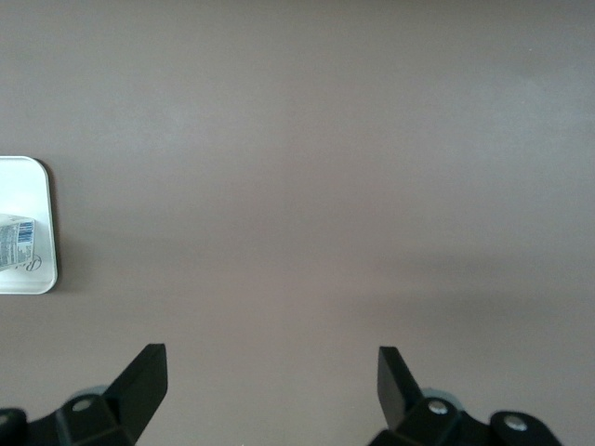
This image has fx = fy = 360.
**Is point (363, 158) more distant from the camera than 90 centimeters?**
no

**Does point (279, 387) sit beyond the 140 centimeters mark from the camera?**
no

**what is distance of point (401, 17) to the camera
Report lengths in cm.**
roughly 51.8 centimeters

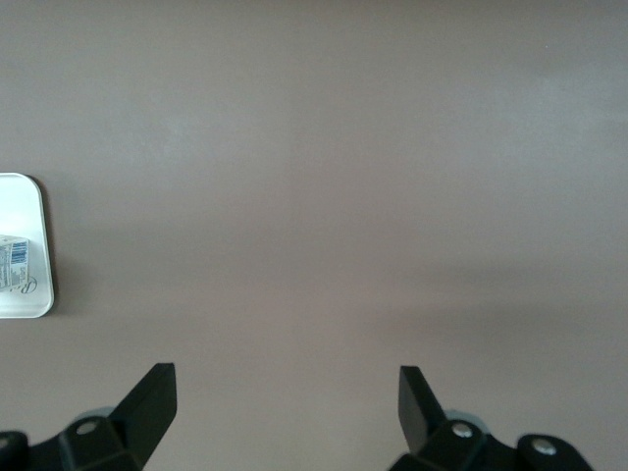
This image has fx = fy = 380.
**Is point (42, 122) more distant from the camera than 100 centimeters?**
no

**Does point (83, 169) sit beyond the 31 centimeters mark from the camera?**
yes

**what is distance of point (65, 335) to the camera
Report lengths in cm.**
roughly 59.3 centimeters

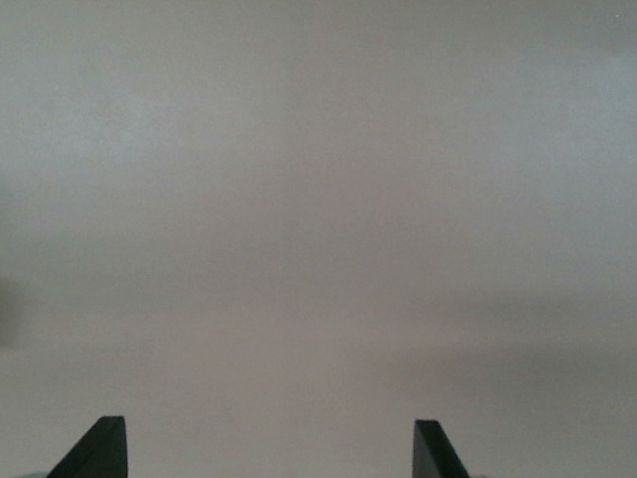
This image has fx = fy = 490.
**Is point (387, 261) more distant from the camera than 27 centimeters?**
yes

**Does point (438, 189) sit beyond the 30 centimeters mark from the camera?**
yes

**what is distance of point (333, 384) to the camera
Report lengths in cm.**
roughly 57.7 centimeters

